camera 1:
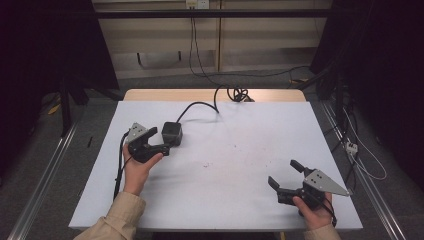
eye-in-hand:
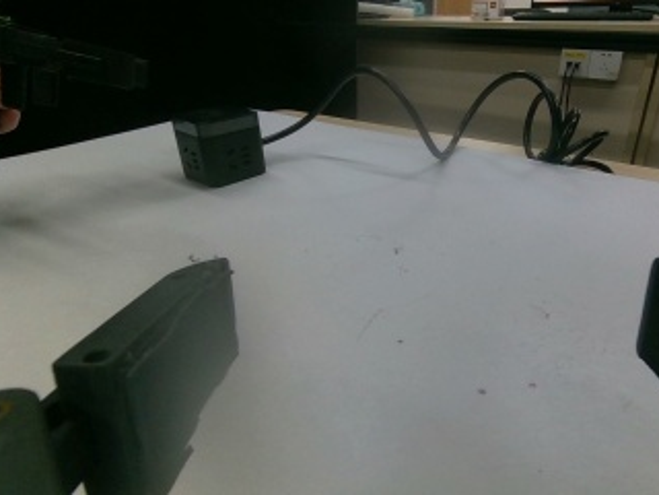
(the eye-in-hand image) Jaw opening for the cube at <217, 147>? 7.3 cm.
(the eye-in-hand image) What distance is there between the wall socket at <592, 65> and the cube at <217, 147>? 128.5 cm.
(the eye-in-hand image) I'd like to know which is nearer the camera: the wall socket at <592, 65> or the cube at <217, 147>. The cube.
